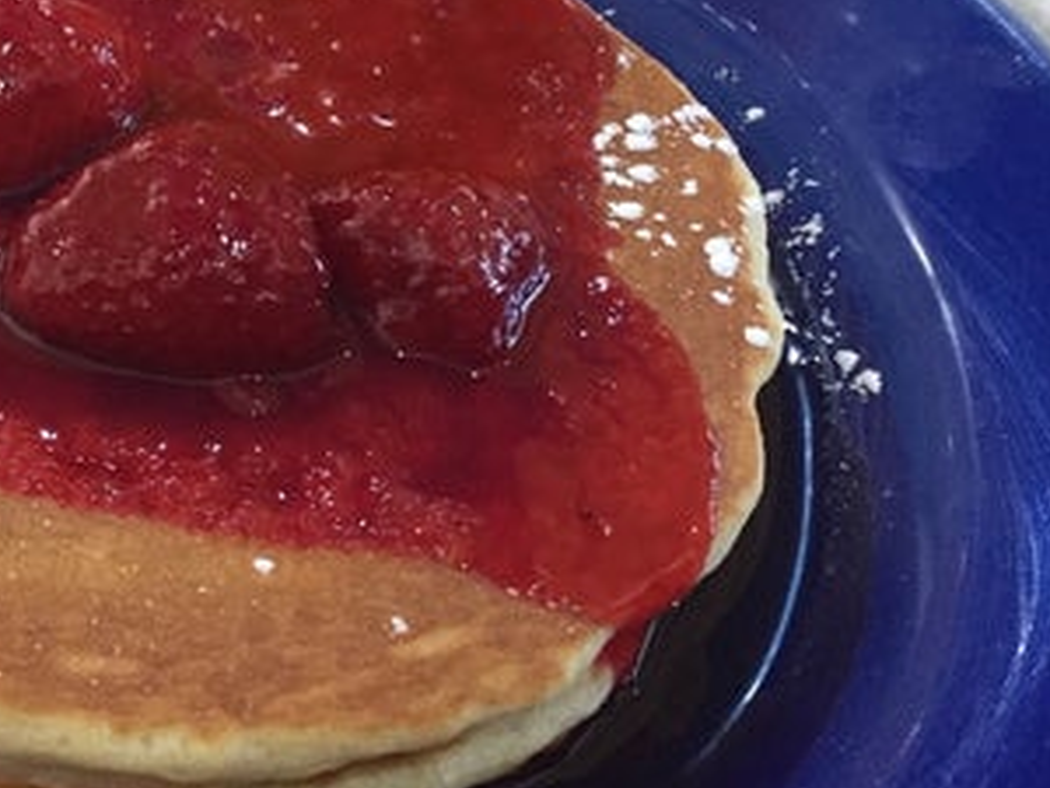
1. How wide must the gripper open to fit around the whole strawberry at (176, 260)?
30 millimeters.
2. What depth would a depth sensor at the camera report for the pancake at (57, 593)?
375 millimeters.
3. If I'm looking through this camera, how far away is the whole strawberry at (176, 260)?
382 millimeters.
